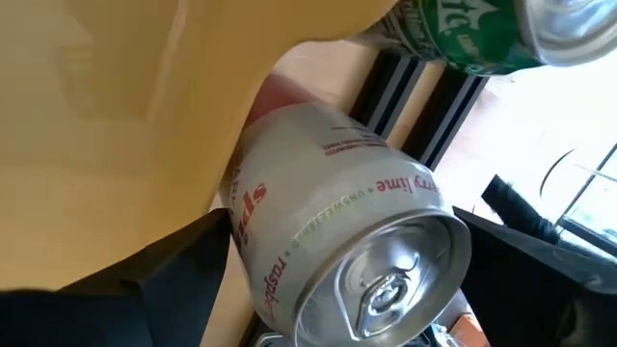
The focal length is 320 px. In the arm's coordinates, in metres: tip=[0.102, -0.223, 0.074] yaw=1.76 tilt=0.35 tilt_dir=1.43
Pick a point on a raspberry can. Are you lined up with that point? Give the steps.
Raspberry can: pixel (352, 236)
Going straight down, the gripper lands at: (337, 226)
Gap right in the picture: about -0.010 m, ignoring height (the point only appears right of the landing spot because of the viewpoint)
Gap up in the picture: about 0.019 m, ignoring height (the point only appears below the landing spot because of the viewpoint)
Picture right, in the arm's axes = (cos(yaw), sin(yaw)) = (cos(1.76), sin(1.76)) = (-0.188, 0.982)
Picture up, in the arm's axes = (-sin(yaw), cos(yaw)) = (-0.982, -0.188)
Move = gap right * picture right + gap up * picture up = -0.010 * (-0.188, 0.982) + 0.019 * (-0.982, -0.188) = (-0.017, -0.013) m
Goal = tip + move = (0.102, -0.223) + (-0.017, -0.013) = (0.085, -0.236) m
Length of the move = sqrt((-0.017)^2 + (-0.013)^2) = 0.021 m
Lined up (within 0.02 m)? 0.021 >= 0.02, so no
